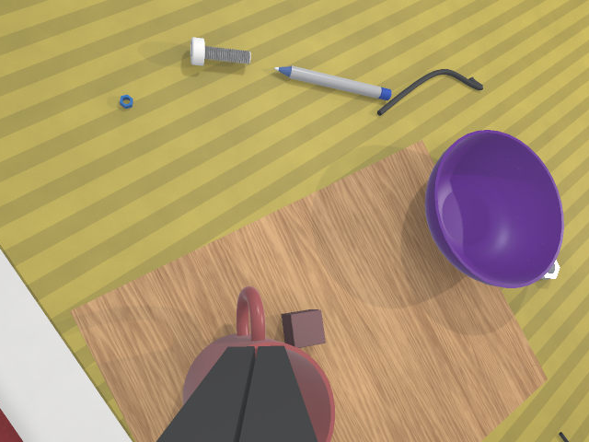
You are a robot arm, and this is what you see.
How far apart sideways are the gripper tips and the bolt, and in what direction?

Left 6 centimeters

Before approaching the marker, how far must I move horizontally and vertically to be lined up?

Right 5 centimeters; up 6 centimeters

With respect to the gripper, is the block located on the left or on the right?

Right

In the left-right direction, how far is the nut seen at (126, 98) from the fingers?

Left 13 centimeters

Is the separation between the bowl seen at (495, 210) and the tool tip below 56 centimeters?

Yes

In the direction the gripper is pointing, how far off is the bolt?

About 32 centimeters

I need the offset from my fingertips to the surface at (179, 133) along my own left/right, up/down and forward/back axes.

Left 9 centimeters; up 2 centimeters; forward 29 centimeters

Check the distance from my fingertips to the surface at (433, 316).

About 35 centimeters

